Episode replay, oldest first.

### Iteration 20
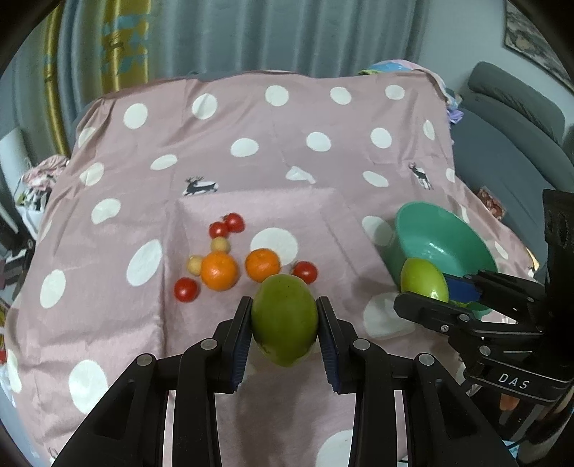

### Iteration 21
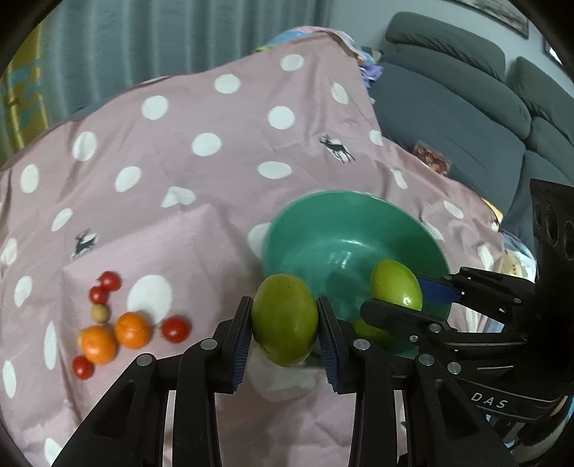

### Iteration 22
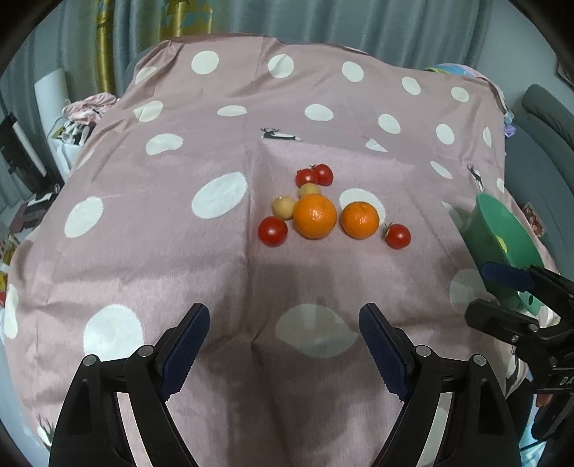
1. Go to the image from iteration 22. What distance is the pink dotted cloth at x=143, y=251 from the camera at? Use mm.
187 millimetres
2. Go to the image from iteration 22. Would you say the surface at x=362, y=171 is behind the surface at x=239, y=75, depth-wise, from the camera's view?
No
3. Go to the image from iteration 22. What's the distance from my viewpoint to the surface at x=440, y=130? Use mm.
468 millimetres
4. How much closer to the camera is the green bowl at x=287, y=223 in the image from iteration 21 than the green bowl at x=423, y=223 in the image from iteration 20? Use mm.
78 millimetres
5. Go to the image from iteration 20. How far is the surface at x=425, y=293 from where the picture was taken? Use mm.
119 millimetres
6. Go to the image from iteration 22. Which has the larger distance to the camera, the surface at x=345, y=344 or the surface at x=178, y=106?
The surface at x=178, y=106
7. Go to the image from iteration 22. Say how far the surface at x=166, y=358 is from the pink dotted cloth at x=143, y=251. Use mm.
160 millimetres
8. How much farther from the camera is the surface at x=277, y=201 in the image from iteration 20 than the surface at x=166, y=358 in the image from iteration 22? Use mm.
289 millimetres
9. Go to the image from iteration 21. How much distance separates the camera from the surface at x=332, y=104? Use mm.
496 millimetres
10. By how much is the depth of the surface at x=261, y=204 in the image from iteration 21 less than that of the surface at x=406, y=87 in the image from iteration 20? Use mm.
148 millimetres
